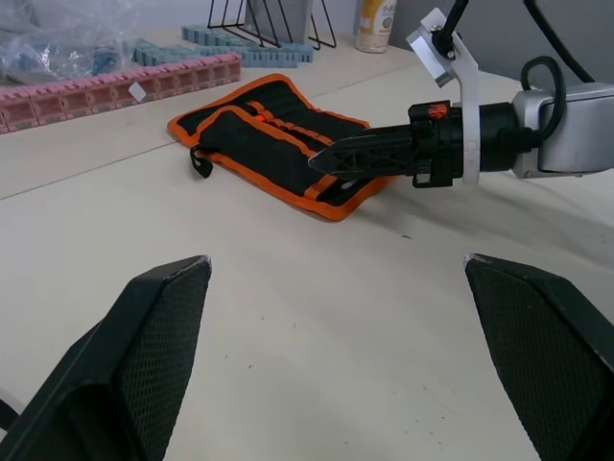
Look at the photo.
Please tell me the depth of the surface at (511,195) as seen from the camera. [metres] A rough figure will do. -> 0.31 m
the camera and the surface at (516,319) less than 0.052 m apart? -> no
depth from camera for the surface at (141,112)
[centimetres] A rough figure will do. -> 38 cm
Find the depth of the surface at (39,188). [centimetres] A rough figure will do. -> 26 cm
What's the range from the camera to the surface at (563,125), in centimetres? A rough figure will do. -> 22 cm
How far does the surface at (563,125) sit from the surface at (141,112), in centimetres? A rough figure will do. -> 36 cm
